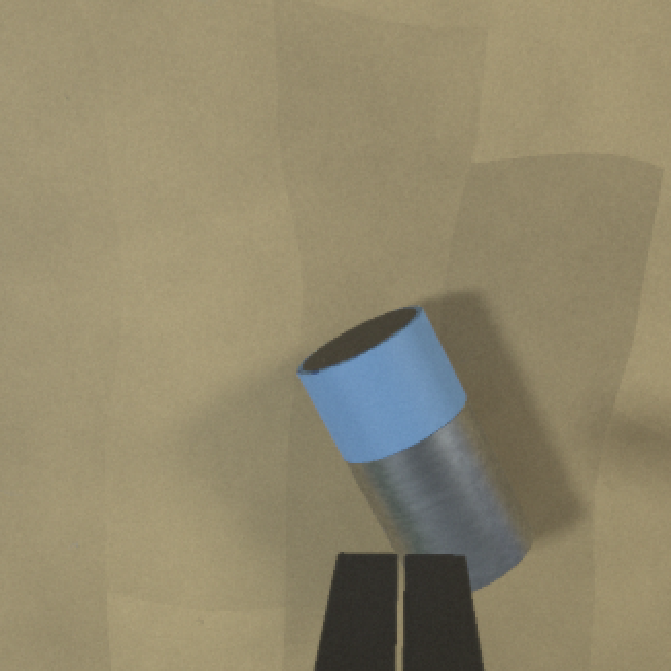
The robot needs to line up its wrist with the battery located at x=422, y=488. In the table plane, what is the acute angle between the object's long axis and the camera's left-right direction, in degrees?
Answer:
63
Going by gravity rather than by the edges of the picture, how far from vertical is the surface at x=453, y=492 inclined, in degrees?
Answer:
71
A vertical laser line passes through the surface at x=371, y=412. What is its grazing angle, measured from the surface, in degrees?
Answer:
80
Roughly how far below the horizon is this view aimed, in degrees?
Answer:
76
